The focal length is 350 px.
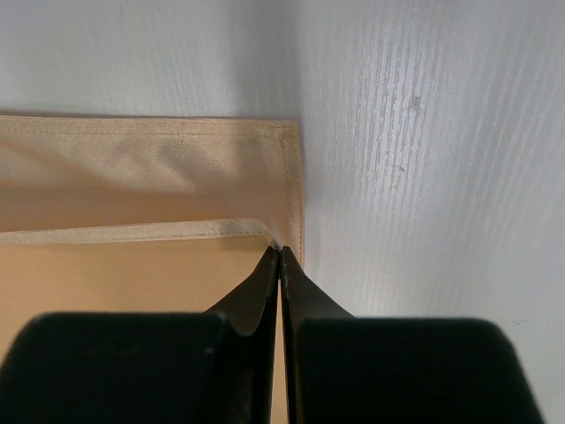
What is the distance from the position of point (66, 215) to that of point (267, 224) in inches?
3.77

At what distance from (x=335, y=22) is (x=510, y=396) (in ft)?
0.41

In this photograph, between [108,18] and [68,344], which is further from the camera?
[108,18]

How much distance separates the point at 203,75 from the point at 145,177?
0.05 metres

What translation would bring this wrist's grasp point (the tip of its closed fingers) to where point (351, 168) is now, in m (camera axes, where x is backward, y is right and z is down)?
(-0.001, 0.032, -0.037)

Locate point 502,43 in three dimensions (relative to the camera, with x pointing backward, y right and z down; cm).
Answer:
(-12.3, 7.8, -6.0)

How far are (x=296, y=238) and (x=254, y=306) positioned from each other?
0.275 feet

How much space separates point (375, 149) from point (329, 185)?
0.03 meters

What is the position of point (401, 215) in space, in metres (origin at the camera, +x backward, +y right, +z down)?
(-0.162, 0.055, 0.002)

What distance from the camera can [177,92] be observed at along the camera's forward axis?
0.14 metres

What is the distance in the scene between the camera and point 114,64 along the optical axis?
0.13 meters

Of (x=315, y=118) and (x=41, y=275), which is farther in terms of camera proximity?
(x=41, y=275)

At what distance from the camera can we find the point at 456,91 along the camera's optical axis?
13.2 cm

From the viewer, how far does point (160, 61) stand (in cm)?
13.1

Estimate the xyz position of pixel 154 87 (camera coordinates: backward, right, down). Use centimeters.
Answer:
(-13.7, -5.2, -4.9)

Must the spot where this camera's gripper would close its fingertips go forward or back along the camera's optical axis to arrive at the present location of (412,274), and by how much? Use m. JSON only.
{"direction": "forward", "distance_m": 0.031}

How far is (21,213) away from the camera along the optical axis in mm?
163

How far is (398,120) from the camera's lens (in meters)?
0.14

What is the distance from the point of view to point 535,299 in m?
0.18

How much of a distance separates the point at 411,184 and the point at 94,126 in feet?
0.46

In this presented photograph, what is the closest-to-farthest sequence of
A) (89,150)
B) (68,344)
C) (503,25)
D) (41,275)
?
(68,344)
(503,25)
(89,150)
(41,275)

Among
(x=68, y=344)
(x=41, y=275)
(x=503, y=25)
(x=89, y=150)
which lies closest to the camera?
(x=68, y=344)

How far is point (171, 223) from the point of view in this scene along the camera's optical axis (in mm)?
162

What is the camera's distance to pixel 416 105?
13.5 centimetres

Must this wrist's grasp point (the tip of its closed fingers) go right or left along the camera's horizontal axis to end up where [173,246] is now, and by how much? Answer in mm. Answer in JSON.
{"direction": "left", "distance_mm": 51}

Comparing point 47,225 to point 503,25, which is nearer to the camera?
point 503,25

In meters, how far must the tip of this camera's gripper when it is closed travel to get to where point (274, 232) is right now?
0.02
